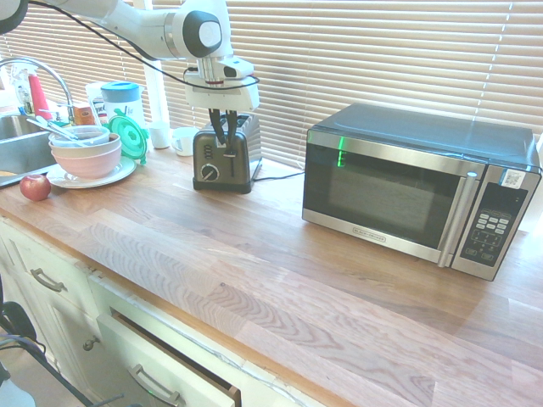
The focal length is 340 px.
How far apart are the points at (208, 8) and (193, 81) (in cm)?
18.7
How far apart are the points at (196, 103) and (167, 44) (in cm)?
19.9
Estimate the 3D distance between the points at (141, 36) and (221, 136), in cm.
29.1
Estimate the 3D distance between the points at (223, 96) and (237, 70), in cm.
8.5
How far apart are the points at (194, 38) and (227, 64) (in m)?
0.114
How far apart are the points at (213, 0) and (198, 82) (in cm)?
18.7
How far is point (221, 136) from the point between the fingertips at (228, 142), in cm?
2.7
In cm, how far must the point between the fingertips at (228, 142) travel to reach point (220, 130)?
4.0
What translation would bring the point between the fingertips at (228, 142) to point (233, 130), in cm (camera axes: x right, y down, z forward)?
1.8, -2.5, -4.2
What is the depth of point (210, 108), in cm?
84.6
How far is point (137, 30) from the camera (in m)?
0.664
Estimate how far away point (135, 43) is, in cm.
68.2
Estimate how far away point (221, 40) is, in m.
0.697
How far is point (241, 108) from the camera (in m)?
0.796
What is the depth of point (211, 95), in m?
0.816
